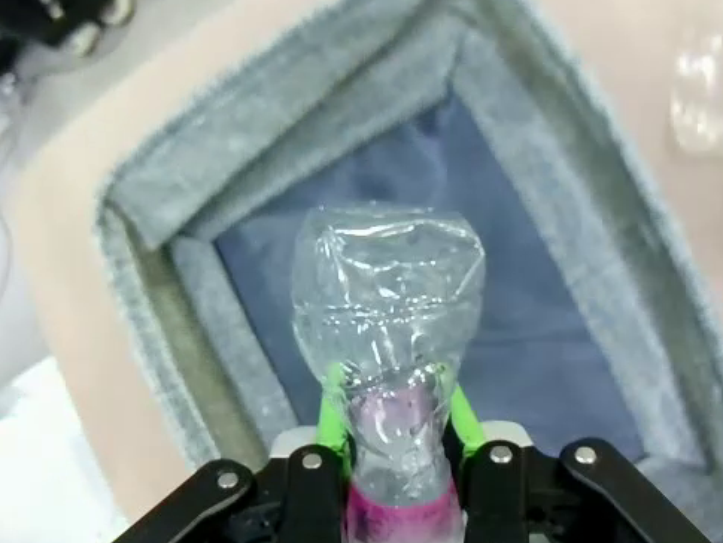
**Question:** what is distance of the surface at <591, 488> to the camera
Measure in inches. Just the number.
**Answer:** 3.6

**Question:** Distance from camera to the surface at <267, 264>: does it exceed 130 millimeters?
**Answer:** Yes.

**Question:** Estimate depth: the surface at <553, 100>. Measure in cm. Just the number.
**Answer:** 22.6

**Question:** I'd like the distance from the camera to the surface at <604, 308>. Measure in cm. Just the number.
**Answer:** 24.9

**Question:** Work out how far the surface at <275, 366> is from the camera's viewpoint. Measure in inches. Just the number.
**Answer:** 11.4

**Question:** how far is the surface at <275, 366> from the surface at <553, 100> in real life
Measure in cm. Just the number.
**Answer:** 19.3

